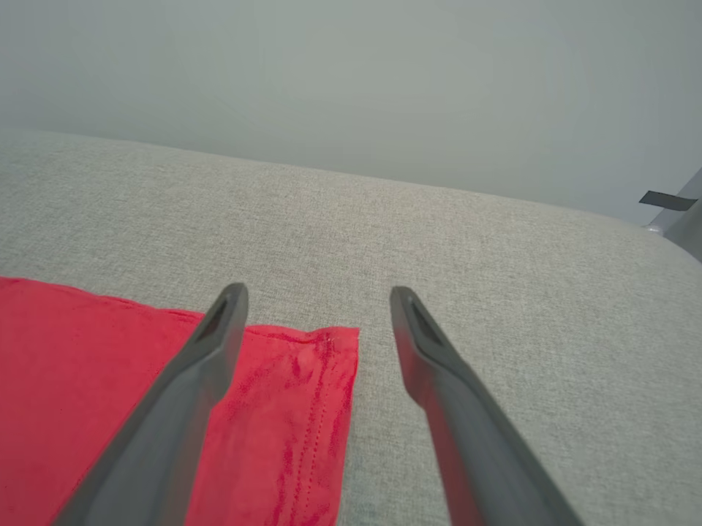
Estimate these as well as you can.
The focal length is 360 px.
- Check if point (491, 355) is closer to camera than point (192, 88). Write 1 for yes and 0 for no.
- 1
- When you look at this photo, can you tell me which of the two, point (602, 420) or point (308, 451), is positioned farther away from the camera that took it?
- point (602, 420)
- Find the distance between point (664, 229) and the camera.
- 21.6 inches
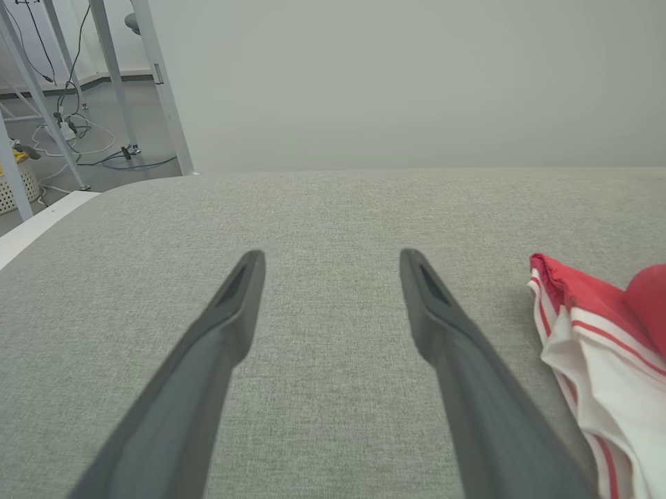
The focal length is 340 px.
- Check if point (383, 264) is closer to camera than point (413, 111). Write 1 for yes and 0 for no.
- 1
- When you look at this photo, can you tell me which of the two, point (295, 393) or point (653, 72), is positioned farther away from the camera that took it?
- point (653, 72)
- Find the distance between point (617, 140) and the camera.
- 24.2 inches
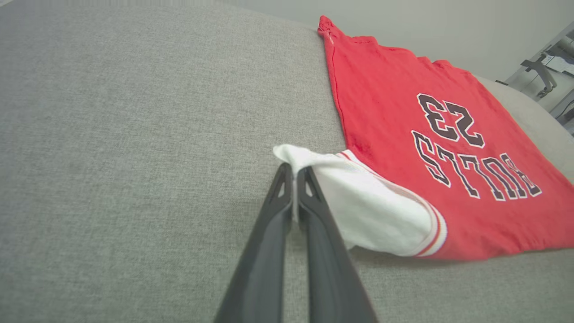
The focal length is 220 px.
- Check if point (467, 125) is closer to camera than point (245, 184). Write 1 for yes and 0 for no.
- 0
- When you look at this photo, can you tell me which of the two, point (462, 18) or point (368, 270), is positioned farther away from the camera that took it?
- point (462, 18)
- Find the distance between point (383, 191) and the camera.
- 4.4 inches
